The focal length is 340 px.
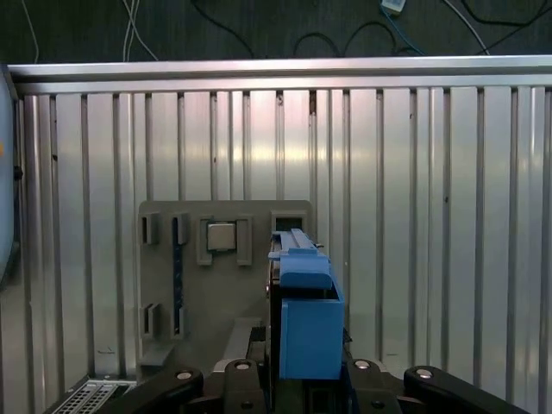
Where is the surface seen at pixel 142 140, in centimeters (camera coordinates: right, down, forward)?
(-16.0, -8.7, 41.7)

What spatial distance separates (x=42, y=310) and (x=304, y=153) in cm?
38.1

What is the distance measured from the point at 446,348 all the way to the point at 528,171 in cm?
23.7

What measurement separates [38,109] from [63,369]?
0.33m

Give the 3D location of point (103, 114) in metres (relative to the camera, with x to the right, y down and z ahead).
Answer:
(-0.209, -0.119, 0.417)

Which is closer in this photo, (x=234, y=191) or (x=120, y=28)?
(x=234, y=191)

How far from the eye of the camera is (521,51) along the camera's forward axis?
1.23 metres

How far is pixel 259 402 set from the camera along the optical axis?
9.2cm

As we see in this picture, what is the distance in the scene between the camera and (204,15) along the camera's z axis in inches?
48.71

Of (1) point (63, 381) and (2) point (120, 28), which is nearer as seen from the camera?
(1) point (63, 381)

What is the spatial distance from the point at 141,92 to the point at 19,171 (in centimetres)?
17.3

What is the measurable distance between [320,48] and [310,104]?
0.94m

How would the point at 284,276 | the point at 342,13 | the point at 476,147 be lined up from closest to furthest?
the point at 284,276 < the point at 476,147 < the point at 342,13

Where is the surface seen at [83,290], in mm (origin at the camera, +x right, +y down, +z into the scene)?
(-238, 99, 424)

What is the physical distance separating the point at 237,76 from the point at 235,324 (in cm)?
30.0

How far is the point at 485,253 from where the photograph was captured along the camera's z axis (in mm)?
411

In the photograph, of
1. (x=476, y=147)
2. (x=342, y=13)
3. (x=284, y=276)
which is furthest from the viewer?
(x=342, y=13)

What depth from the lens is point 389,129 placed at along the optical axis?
41.0 centimetres

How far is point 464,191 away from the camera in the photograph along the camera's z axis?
0.41 metres

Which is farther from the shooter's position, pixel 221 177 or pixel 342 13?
pixel 342 13

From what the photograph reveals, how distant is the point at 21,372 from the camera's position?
0.43m

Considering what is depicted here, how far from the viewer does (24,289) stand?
0.43m

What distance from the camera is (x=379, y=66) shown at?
40.5cm
